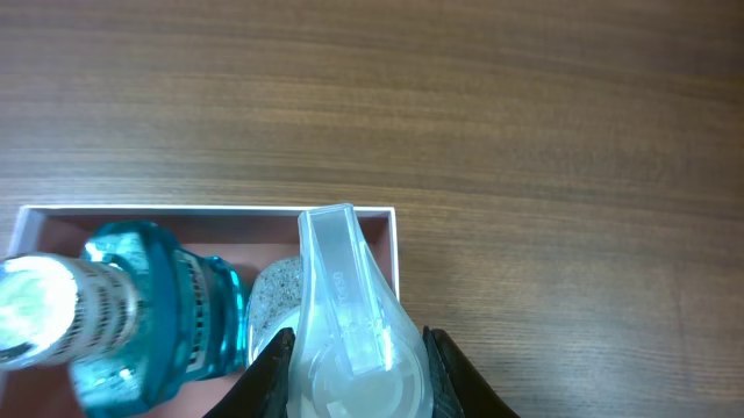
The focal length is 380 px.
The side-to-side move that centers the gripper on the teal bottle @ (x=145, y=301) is 83mm left.
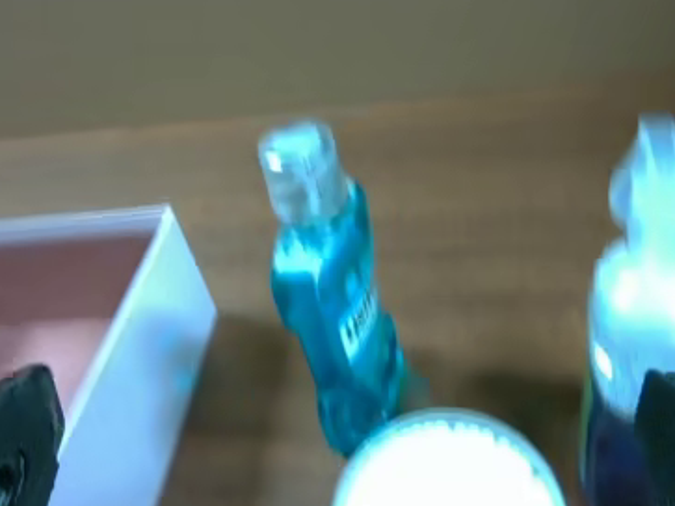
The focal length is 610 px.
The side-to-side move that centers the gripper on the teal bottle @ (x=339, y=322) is 12mm left.
